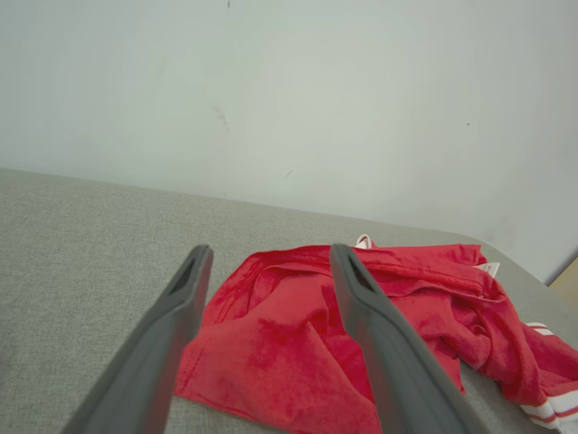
- Please determine how far apart pixel x=104, y=111 and pixel x=405, y=191 are. In inches, please. Roughly is fine.
- Around 26 inches.
- which of pixel x=492, y=160 and pixel x=23, y=274 does the camera see from farther away
- Pixel x=492, y=160.
- Roughly how much farther back than pixel x=89, y=70 is pixel x=480, y=36 (inches)? Roughly is fine.
- Around 7 inches.
- Pixel x=405, y=191 or pixel x=563, y=247, which one's closer?
- Pixel x=405, y=191.
- What's the depth of pixel x=104, y=111 in this frame (inches)? Roughly is fine.
- Around 17 inches.
- Tell me how far it is between pixel x=563, y=247 and pixel x=89, y=70. In inches, please. Roughly is fine.
- Around 60 inches.
- how far is pixel x=492, y=160 from pixel x=23, y=274 in real life
In inches, please. Roughly is fine.
- Around 36 inches.
